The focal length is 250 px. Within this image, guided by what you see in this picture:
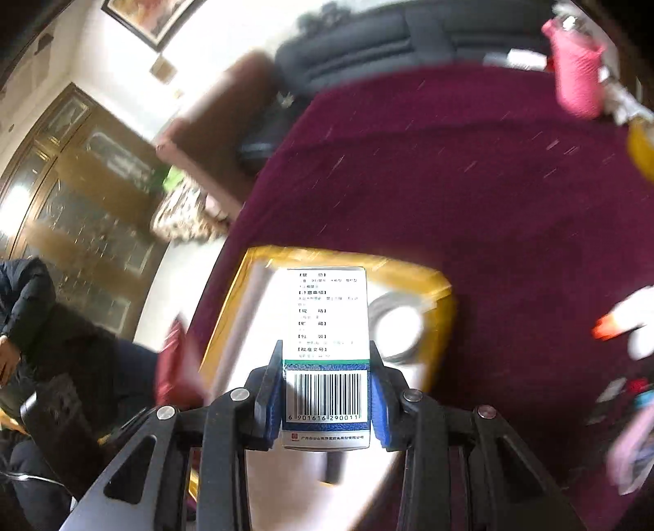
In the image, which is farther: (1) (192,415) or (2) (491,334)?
(2) (491,334)

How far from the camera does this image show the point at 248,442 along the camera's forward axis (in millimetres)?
68

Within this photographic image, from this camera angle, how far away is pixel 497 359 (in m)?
0.156

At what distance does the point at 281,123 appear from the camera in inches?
43.20

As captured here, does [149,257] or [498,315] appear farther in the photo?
[149,257]

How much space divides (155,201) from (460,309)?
325.3 centimetres

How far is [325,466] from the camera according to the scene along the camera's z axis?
0.588 ft

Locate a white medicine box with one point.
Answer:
(327, 327)

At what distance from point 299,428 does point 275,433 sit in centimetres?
1.5

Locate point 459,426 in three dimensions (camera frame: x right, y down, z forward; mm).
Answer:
(45, 48, 65)

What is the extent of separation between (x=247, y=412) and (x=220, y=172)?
4.422ft

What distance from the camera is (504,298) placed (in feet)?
0.555

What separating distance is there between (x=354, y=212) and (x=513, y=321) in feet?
0.683

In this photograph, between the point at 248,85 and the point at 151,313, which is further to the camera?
the point at 151,313

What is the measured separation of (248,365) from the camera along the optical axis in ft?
0.888

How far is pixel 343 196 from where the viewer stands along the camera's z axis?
306 millimetres

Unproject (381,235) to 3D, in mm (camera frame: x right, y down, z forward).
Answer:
(61, -50, 256)

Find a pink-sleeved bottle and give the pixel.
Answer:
(576,78)

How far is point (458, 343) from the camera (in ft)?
0.584
